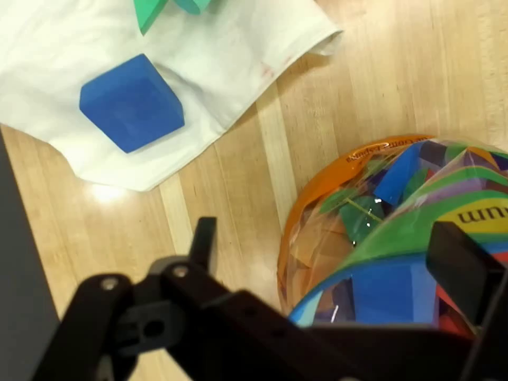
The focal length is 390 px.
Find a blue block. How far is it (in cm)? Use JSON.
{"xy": [132, 103], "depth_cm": 38.2}
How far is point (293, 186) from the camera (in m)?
0.448
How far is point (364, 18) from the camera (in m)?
0.405
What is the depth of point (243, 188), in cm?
45.5
